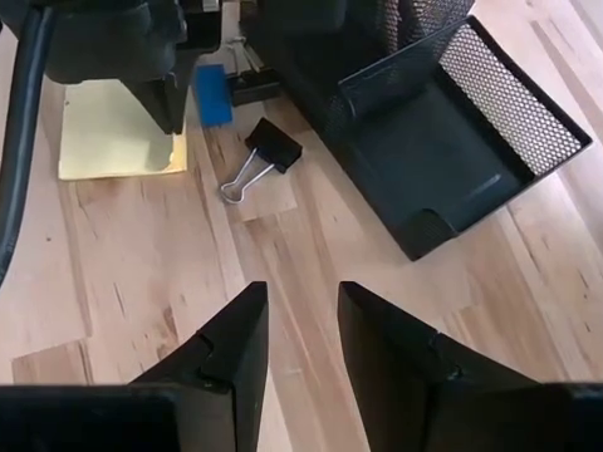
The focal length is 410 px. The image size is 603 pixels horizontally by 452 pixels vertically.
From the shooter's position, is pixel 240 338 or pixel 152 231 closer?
pixel 240 338

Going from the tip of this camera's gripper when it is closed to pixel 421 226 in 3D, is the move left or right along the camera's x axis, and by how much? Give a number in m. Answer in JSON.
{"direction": "right", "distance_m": 0.062}

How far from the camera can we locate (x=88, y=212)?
23.3 cm

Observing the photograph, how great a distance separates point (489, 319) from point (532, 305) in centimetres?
2.9

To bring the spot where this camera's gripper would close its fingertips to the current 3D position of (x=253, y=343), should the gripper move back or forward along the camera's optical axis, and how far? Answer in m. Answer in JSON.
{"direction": "back", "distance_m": 0.037}

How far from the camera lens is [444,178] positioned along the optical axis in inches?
10.64

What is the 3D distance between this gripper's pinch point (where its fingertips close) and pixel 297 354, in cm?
12.6

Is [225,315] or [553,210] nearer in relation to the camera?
[225,315]

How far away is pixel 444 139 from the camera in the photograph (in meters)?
0.279

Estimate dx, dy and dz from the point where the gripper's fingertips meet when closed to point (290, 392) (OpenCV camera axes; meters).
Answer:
(-0.008, 0.070, 0.108)

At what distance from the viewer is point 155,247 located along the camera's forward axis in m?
0.232

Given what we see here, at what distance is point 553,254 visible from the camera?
26.5 centimetres

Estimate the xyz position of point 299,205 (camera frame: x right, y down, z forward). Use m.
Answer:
(-0.002, -0.013, 0.253)

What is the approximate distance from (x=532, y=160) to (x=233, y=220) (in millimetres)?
191

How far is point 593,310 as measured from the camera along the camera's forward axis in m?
0.256

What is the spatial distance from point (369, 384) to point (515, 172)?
0.241 m

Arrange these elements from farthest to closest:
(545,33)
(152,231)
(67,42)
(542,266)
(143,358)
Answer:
1. (545,33)
2. (542,266)
3. (152,231)
4. (143,358)
5. (67,42)

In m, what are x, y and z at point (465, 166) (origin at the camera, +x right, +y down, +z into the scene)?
(0.106, -0.039, 0.275)

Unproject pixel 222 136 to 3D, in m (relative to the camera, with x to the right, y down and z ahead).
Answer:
(-0.051, -0.058, 0.262)

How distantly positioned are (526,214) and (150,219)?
0.777 feet

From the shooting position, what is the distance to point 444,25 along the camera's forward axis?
0.250 metres

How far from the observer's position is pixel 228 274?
233mm

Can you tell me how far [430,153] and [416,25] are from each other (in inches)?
3.09

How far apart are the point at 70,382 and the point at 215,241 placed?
0.107 m

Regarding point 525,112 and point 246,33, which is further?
point 246,33

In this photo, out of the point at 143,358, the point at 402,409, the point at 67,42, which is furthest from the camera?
the point at 143,358

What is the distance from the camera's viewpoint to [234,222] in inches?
9.61
